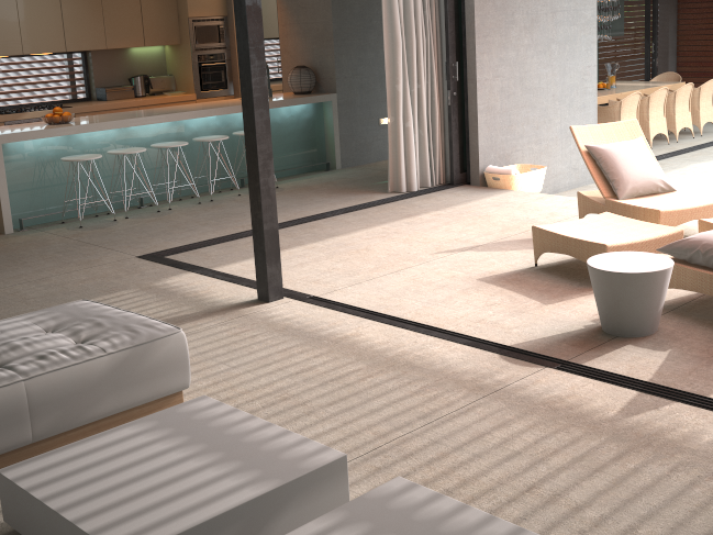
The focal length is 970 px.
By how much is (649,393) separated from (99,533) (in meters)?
2.59

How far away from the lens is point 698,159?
12.7m

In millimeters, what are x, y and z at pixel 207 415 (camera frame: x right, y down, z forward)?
(-599, 594, 3958)

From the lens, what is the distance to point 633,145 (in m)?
7.87

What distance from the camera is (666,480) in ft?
12.1

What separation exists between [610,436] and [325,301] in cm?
257

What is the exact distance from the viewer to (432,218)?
8.68 m

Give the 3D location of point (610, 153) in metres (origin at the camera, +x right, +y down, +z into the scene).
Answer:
(2.06, -0.92, 7.76)

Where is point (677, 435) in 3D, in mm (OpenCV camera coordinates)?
(1350, 706, 4068)

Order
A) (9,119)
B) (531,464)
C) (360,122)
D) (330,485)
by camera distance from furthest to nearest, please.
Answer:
(360,122) → (9,119) → (531,464) → (330,485)

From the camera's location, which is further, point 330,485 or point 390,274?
point 390,274

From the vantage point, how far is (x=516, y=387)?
4.69 metres

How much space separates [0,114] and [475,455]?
855cm

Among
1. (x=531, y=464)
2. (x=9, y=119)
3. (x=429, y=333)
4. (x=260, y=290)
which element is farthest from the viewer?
(x=9, y=119)

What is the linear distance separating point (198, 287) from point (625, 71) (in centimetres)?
1394

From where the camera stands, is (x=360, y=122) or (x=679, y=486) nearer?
(x=679, y=486)

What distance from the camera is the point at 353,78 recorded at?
1153 centimetres

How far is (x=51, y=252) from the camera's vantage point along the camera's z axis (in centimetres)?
814

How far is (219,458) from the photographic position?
3570mm

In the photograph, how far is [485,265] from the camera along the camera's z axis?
22.9ft

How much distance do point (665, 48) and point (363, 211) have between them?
14.8 metres

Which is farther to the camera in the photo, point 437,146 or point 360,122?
point 360,122

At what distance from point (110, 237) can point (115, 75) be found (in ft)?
14.7
